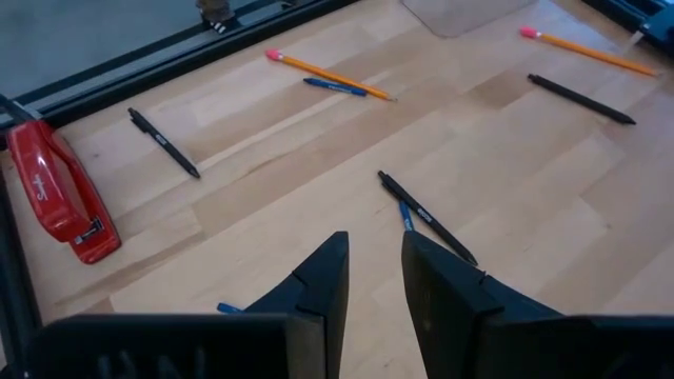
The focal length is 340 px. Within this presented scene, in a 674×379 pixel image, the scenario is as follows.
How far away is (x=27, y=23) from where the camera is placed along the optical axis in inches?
74.92

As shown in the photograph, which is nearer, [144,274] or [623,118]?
[144,274]

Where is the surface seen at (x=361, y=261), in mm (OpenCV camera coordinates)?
(22, 72, 354)

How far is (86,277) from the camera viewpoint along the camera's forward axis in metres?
0.341

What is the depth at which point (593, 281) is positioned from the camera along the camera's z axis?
13.70 inches

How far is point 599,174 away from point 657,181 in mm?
68

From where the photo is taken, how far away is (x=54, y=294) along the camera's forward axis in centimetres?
33.3

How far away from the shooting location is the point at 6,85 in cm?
169.3

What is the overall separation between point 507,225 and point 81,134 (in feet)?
1.711

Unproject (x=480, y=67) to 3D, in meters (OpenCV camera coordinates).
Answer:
(0.203, -0.179, 0.489)

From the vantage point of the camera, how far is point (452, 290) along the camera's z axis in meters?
0.068

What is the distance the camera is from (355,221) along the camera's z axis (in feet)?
1.229

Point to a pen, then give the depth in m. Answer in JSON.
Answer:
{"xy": [405, 215], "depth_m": 0.375}

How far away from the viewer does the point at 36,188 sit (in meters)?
0.317

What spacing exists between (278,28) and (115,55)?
1.788 m

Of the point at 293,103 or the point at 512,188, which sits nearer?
the point at 512,188

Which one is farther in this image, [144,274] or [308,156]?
[308,156]

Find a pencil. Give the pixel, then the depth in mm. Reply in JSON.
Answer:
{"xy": [361, 87], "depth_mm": 460}

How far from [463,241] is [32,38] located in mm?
2515
